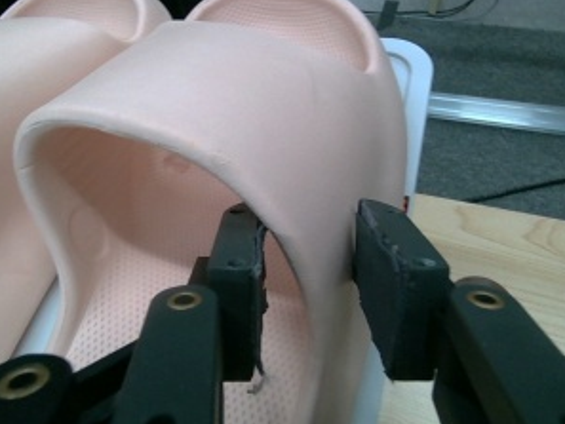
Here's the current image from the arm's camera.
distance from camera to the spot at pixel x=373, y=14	56 in.
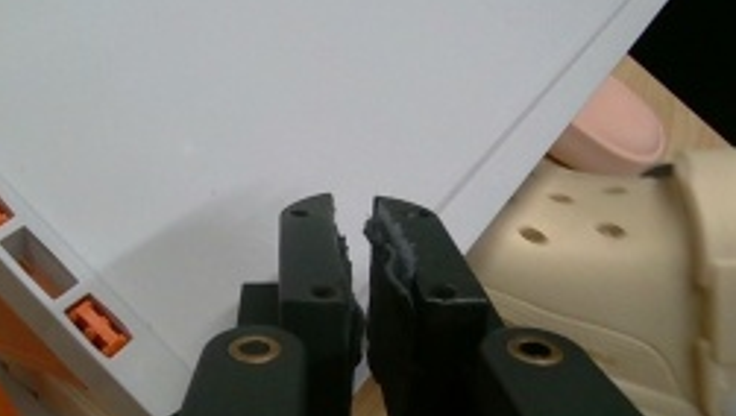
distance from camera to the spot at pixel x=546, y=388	3 in.
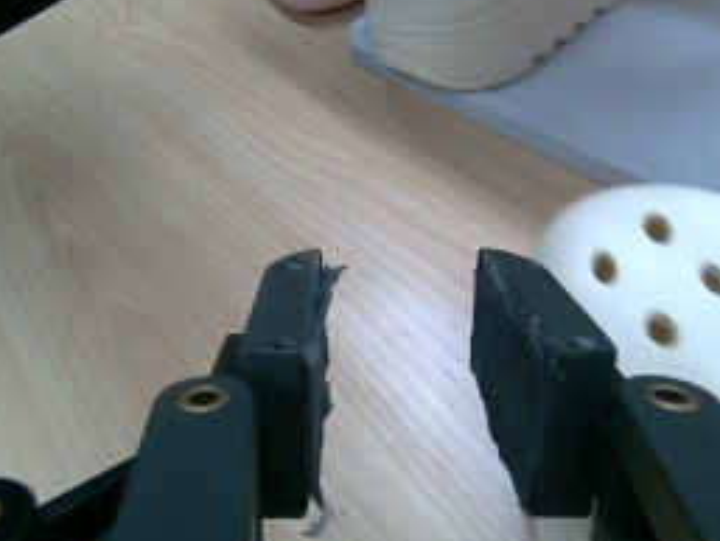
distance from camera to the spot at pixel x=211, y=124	13 in.
